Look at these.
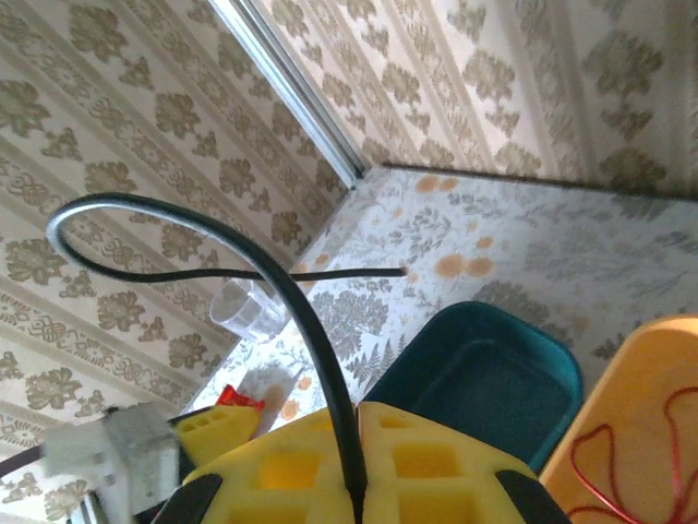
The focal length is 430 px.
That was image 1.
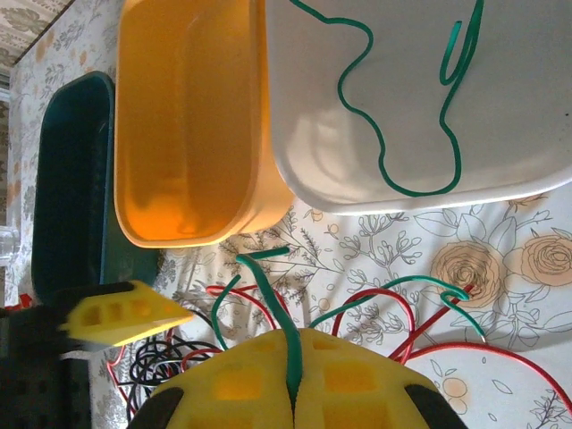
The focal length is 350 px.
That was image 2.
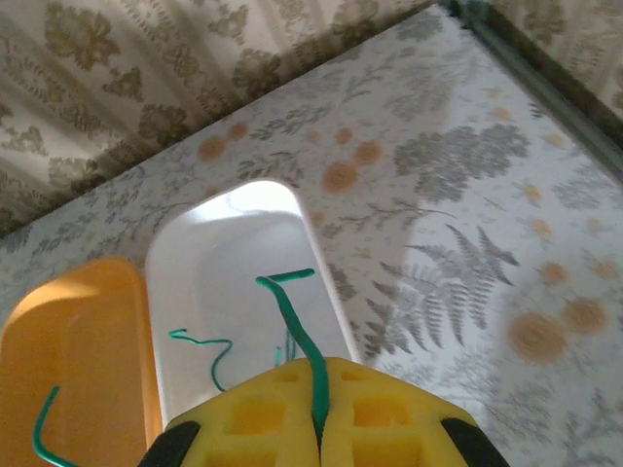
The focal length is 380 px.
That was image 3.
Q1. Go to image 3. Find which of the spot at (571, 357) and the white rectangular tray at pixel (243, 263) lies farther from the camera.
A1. The white rectangular tray at pixel (243, 263) is further away.

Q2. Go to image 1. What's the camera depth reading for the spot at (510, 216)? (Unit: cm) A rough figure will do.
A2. 56 cm from the camera.

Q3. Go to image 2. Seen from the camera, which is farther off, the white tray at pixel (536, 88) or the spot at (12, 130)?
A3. The spot at (12, 130).

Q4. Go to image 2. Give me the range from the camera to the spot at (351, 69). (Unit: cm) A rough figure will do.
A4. I'd estimate 25 cm.

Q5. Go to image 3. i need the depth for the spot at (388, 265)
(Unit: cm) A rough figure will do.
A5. It's 36 cm away.

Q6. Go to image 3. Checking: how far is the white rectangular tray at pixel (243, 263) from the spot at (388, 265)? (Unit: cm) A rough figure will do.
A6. They're about 15 cm apart.

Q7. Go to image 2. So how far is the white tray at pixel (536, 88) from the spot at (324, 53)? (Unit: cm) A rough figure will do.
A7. Around 14 cm, point to point.

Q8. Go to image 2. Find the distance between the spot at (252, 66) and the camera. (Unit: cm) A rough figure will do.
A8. Maybe 22 cm.

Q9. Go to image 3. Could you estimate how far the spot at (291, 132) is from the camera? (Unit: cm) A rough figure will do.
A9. 46 cm.

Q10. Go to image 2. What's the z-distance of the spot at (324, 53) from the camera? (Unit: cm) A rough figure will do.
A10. The depth is 25 cm.

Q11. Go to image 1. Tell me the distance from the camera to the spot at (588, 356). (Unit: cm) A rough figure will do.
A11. Around 41 cm.

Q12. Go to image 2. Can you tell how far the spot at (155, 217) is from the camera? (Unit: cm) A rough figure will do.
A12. The camera is 31 cm from the spot at (155, 217).

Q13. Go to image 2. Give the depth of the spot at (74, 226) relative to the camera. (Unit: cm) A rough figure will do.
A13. Its depth is about 42 cm.

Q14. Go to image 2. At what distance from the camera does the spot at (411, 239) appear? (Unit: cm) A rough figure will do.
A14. About 22 cm.

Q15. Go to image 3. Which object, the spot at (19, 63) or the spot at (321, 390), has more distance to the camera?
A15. The spot at (19, 63) is deeper.

